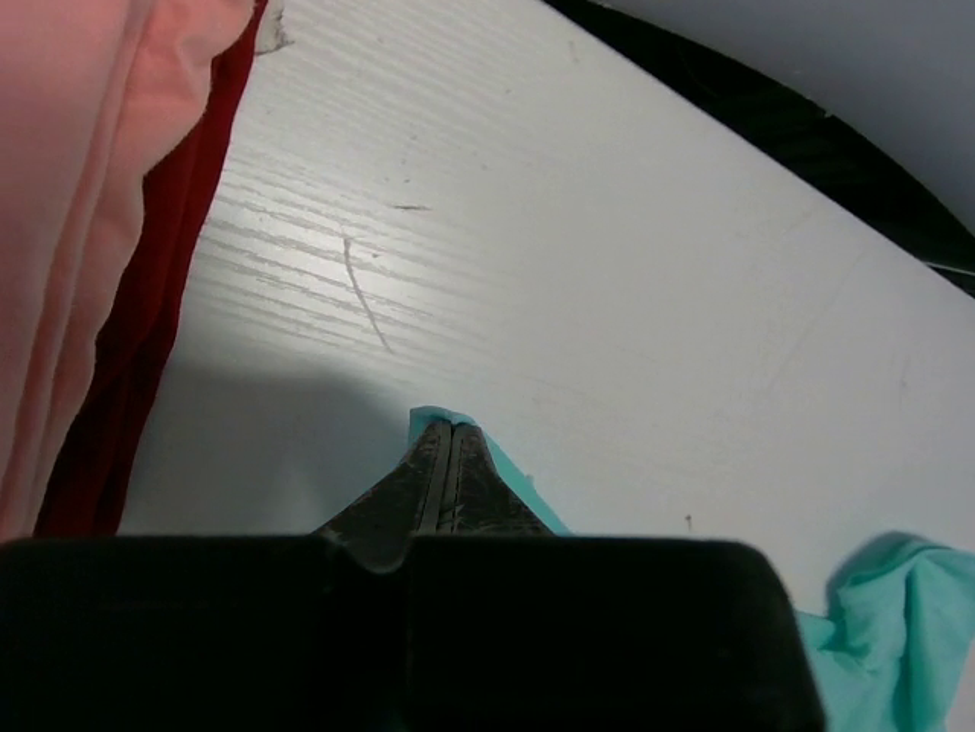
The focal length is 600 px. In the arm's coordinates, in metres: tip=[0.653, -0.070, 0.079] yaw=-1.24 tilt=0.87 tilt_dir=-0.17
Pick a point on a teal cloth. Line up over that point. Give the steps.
Teal cloth: pixel (888, 651)
Spot straight below the gripper: (375, 400)
Error right in the image ≈ 0.317 m
Error up in the image ≈ -0.185 m
Image right, in the arm's axes = (cos(yaw), sin(yaw)) = (cos(-1.24), sin(-1.24)) = (0.325, -0.946)
Image up, in the arm's axes = (-sin(yaw), cos(yaw)) = (0.946, 0.325)
Move = error right × image right + error up × image up = 0.317 × (0.325, -0.946) + (-0.185) × (0.946, 0.325) = (-0.072, -0.360) m
New position = tip + move = (0.653, -0.070) + (-0.072, -0.360) = (0.581, -0.430) m
Distance to move = √((-0.072)² + (-0.360)²) = 0.367 m
Lined up before the move (within 0.02 m)? 0.367 ≥ 0.02, so no
